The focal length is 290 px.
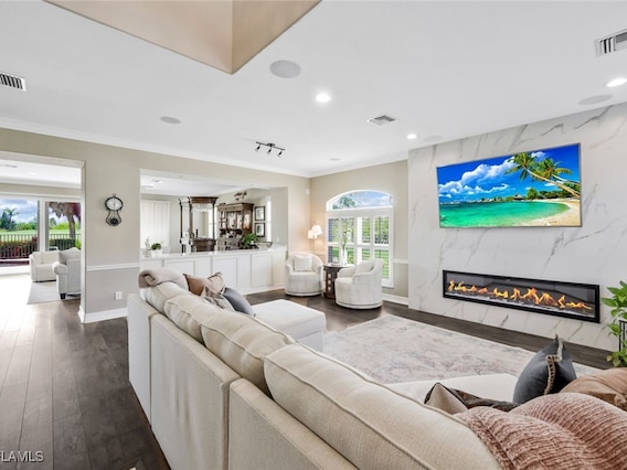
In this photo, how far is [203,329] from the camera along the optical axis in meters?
1.44

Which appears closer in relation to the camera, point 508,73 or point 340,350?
point 508,73

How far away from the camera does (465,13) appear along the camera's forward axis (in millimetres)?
1854

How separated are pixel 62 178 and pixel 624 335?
10.9 meters

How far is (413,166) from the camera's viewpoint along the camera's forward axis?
16.2 ft

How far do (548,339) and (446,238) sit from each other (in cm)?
180

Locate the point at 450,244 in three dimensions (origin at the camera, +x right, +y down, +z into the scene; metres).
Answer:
(2.17, 0.15, 4.49)

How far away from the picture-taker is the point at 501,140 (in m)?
3.95

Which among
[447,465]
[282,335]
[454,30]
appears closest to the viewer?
[447,465]

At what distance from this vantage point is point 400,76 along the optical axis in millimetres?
2611

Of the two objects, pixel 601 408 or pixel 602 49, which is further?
pixel 602 49

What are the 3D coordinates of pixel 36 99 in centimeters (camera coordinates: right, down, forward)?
(-293, -144, 317)

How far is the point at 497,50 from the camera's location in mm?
2227

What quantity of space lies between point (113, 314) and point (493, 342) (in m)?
5.34

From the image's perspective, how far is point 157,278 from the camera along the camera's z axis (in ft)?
7.73

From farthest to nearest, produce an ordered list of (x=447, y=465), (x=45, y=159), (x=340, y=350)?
(x=45, y=159) → (x=340, y=350) → (x=447, y=465)

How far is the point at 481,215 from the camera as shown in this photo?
4114 millimetres

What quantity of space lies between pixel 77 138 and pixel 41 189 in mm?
5935

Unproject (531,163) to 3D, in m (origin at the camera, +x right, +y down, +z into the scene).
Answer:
(2.82, -0.92, 3.66)

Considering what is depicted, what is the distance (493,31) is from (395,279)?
164 inches

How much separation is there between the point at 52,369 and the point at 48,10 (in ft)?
9.89

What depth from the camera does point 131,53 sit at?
2.31m
